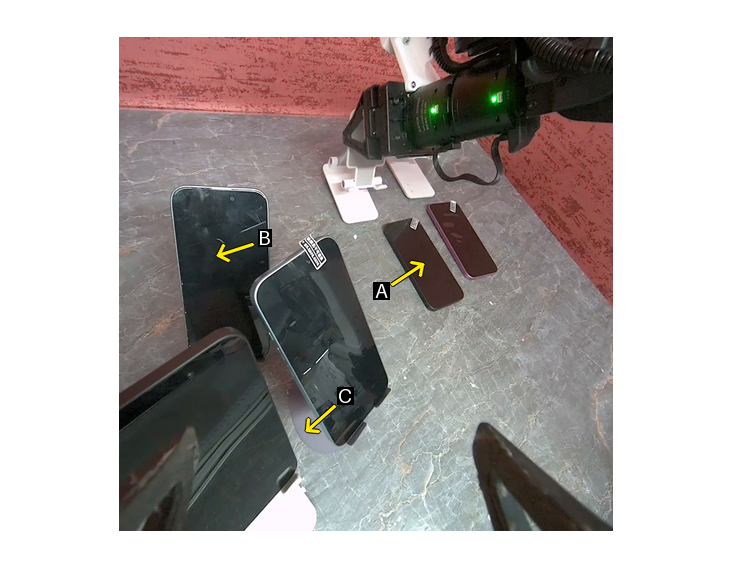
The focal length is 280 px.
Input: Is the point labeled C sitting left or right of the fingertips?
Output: left
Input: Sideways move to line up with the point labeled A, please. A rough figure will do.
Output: right: 138 millimetres
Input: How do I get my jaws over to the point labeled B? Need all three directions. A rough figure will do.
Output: left: 93 millimetres / up: 4 millimetres / forward: 152 millimetres
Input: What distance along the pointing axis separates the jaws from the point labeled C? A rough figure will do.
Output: 125 millimetres
